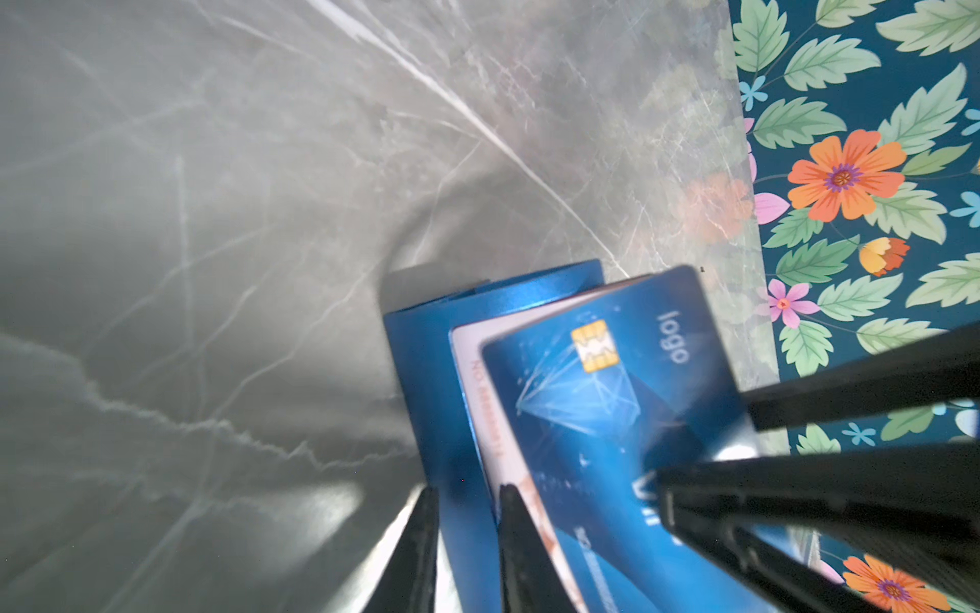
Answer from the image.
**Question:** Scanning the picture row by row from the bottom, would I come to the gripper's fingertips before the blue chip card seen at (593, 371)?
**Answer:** yes

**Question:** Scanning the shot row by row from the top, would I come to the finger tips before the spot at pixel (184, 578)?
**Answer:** yes

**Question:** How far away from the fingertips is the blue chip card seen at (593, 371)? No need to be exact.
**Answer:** 0.05 m

